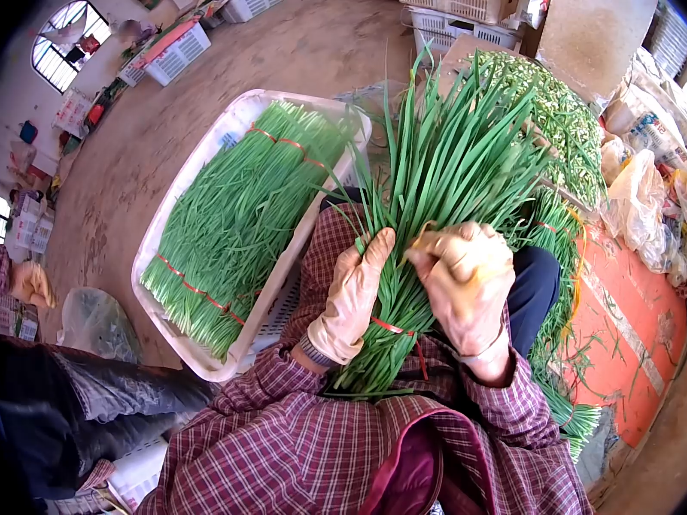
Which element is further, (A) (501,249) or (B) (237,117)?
(B) (237,117)

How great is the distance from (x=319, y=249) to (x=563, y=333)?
0.774 metres

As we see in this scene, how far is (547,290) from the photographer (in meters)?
0.341

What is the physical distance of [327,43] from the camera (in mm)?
1177

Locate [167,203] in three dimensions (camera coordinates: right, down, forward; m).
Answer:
(-0.508, -0.153, 0.627)

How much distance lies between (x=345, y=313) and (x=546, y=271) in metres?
0.344

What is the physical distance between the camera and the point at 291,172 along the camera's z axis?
570 mm

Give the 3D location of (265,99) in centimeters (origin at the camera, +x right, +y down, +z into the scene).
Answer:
(-23.0, -45.0, 63.7)

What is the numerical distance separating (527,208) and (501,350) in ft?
1.952

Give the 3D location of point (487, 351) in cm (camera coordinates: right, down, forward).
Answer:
(13.7, 9.1, 21.4)

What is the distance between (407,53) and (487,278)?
4.634ft

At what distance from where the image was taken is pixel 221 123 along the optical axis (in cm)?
65.7

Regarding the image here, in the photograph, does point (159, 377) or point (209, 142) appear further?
point (209, 142)

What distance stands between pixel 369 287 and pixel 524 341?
297 mm

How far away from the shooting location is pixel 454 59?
1.504ft

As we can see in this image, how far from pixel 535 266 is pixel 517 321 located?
3.75 inches

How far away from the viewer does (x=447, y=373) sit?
0.344 meters

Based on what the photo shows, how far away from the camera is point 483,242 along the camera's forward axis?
0.189 meters

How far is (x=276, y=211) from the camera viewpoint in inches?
20.63

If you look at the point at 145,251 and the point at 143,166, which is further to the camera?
the point at 143,166

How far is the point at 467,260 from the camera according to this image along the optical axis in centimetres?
18.4

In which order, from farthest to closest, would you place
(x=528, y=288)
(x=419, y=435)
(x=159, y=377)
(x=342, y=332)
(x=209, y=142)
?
(x=209, y=142), (x=159, y=377), (x=528, y=288), (x=342, y=332), (x=419, y=435)

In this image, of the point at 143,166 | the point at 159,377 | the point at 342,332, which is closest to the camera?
the point at 342,332
